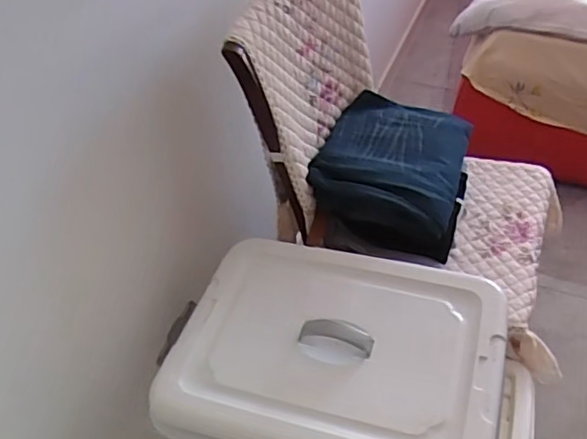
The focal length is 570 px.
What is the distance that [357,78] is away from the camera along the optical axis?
1091 mm

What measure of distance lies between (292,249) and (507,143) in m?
0.91

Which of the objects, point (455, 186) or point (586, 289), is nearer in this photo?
point (455, 186)

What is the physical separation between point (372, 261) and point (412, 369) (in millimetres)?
187

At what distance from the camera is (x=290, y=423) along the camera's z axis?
69.7cm

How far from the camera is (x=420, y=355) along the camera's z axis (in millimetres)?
748

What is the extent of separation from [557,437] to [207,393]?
32.38 inches

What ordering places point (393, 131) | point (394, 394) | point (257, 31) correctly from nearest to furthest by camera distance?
point (394, 394), point (257, 31), point (393, 131)

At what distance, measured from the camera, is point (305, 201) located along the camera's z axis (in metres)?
0.93

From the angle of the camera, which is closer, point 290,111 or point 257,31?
point 257,31

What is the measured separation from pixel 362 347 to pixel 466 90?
968 millimetres

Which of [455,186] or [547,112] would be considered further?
[547,112]

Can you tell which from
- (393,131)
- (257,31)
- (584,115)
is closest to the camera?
(257,31)

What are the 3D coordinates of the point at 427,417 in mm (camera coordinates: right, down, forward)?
(161, 238, 680)

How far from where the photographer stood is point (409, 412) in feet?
2.26

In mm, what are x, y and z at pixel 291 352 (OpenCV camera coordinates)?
(-1, 178, 773)

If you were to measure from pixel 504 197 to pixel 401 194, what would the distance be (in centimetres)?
30.9

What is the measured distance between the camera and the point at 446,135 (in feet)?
3.34

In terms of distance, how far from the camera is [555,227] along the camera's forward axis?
123.3 cm

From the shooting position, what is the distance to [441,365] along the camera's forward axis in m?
0.73

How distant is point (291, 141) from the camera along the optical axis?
866 mm

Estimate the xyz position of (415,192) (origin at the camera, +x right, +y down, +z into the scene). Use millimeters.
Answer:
(195, -43, 904)

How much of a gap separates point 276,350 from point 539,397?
732 millimetres
